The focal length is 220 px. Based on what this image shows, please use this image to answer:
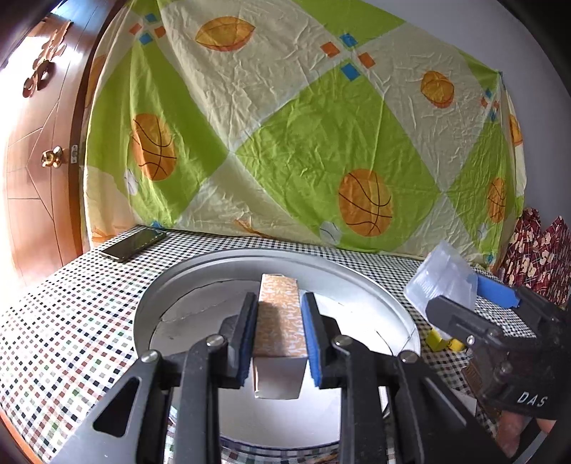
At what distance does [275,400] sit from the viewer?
0.506ft

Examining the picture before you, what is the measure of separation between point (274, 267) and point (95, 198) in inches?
20.38

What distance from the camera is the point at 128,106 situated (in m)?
0.358

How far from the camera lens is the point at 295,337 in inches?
3.83

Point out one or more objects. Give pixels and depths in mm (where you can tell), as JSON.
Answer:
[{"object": "basketball sheet", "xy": [285, 124], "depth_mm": 408}, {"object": "yellow block", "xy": [441, 342]}, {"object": "round metal tin", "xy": [357, 306], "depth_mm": 280}, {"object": "phone", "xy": [134, 244], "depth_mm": 382}, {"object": "patterned carton", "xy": [280, 317], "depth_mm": 110}, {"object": "checked bench", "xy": [71, 321]}]

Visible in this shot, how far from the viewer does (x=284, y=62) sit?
35.2cm

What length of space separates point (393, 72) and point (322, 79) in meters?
0.195

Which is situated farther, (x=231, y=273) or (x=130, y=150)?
(x=130, y=150)

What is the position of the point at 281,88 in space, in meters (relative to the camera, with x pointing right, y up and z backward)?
(0.005, 0.328, -0.375)

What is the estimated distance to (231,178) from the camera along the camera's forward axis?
46.6 centimetres

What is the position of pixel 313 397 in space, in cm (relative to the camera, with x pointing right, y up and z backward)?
(3.1, -13.9, -16.0)

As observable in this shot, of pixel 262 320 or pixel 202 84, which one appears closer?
pixel 262 320

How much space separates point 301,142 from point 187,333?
1.328 ft

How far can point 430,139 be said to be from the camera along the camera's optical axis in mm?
411

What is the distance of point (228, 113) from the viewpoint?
396mm

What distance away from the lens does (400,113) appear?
1.286 feet

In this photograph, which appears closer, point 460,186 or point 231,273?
point 231,273

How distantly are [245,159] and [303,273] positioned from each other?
28.0 cm
